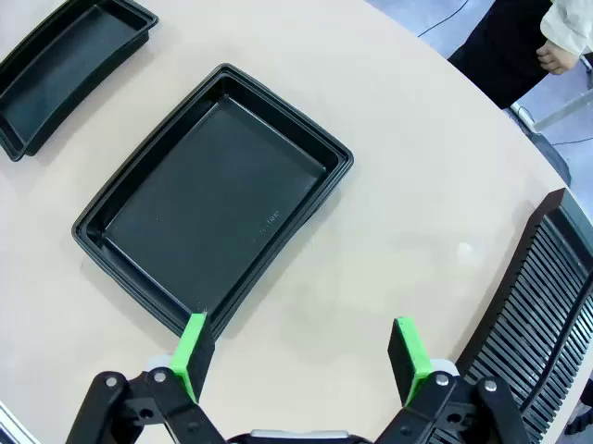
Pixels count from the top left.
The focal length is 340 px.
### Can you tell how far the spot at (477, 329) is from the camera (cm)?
That's 28.2 centimeters.

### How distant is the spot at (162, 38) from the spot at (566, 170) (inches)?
Straight line: 50.9 inches.

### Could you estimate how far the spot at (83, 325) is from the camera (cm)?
Looks like 23.1 centimeters.

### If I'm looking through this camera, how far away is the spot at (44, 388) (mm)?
The depth is 212 millimeters.

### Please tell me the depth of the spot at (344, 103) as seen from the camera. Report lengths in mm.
That's 296 millimeters.

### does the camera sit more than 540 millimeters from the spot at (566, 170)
yes

